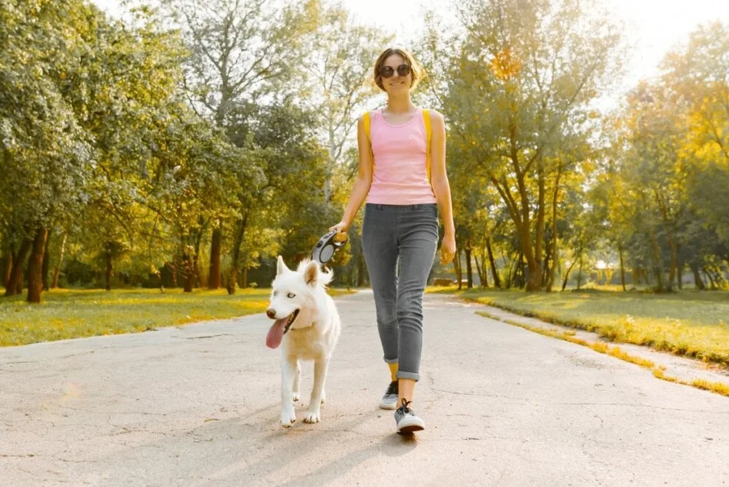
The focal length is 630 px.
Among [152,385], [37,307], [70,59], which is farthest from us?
[37,307]

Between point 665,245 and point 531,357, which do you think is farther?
point 665,245

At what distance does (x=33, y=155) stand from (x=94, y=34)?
5.81 metres

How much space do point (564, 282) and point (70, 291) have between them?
38.7 metres

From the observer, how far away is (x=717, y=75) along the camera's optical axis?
25.9 meters

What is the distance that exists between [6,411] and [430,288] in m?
63.1

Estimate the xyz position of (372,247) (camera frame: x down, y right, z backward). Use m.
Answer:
(0.03, 0.06, -4.53)

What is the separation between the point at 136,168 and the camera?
18.4 meters

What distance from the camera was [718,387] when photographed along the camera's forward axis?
533 centimetres

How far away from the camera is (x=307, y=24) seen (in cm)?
3243

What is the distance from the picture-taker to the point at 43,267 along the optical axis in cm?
3894

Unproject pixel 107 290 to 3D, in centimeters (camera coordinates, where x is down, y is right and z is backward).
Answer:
(321, -1759, -4327)

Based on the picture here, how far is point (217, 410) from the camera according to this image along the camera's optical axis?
4.71 m

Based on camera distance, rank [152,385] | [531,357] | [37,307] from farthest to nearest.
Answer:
[37,307] → [531,357] → [152,385]

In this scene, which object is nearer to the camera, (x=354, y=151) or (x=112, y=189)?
(x=112, y=189)

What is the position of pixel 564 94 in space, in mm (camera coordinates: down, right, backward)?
(-6357, 8523, -26808)

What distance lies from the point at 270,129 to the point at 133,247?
848cm

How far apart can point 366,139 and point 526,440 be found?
7.62ft

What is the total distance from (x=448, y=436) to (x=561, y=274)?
7728cm

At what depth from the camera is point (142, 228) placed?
22.3m

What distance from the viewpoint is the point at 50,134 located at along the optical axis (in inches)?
528

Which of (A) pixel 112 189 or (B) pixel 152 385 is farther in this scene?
(A) pixel 112 189

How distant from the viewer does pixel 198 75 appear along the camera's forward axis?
1297 inches
